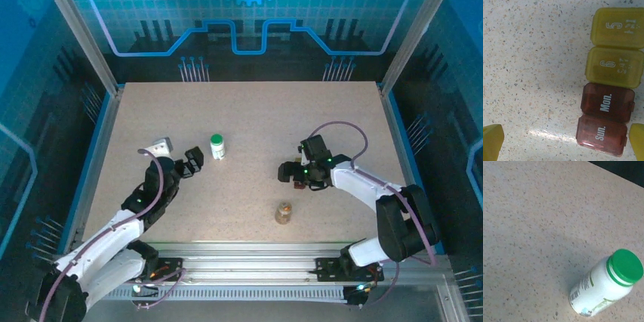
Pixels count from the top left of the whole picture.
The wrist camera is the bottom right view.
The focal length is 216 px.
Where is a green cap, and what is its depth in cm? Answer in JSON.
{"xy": [627, 265], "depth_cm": 23.0}
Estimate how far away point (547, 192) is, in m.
0.41
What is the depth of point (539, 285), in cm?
29.0
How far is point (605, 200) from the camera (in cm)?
48.0
